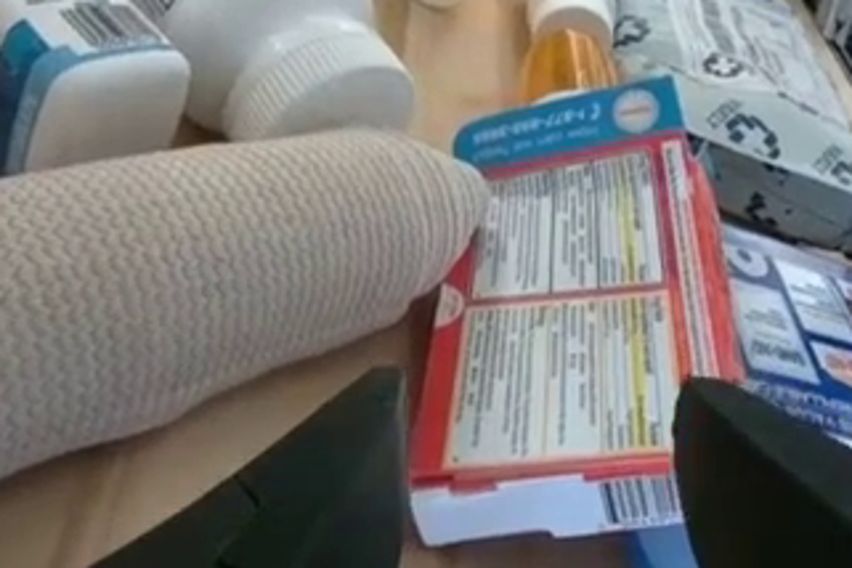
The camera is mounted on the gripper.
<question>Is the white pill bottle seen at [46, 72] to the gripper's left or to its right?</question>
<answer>left</answer>
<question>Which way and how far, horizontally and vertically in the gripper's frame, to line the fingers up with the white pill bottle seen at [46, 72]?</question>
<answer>0.099 metres left; 0.030 metres up</answer>
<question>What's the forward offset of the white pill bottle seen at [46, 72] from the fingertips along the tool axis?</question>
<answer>0.087 metres</answer>
